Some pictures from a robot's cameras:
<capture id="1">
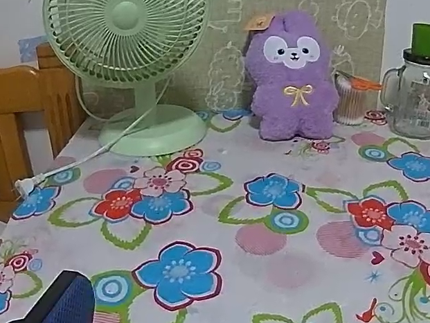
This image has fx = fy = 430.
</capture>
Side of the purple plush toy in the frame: right.
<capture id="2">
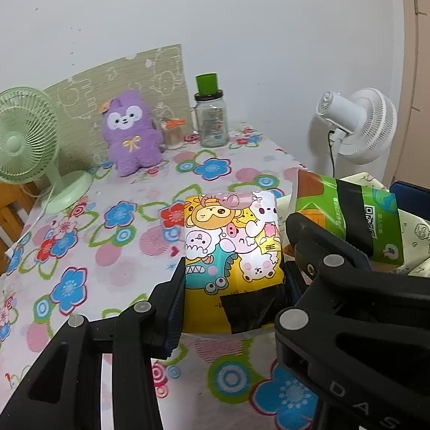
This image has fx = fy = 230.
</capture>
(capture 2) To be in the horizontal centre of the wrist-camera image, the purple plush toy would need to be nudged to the right.
